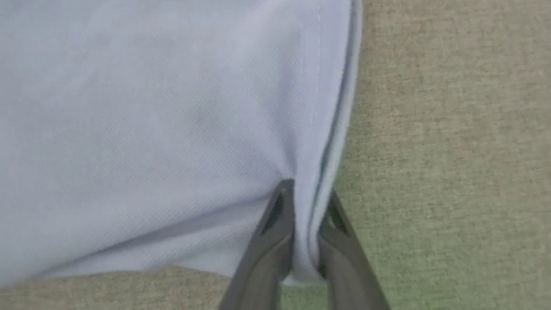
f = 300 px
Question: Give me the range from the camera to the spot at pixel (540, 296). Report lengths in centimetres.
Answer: Somewhere near 9.0 cm.

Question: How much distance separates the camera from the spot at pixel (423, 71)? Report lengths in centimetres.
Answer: The depth is 10.0 cm.

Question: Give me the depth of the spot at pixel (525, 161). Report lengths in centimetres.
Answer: Its depth is about 9.4 cm.

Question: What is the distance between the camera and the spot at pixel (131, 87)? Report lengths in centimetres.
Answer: I'd estimate 10.3 cm.

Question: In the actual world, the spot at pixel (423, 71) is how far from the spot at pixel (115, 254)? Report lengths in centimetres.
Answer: They're about 11.9 cm apart.

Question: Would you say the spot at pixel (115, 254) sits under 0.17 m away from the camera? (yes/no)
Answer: yes

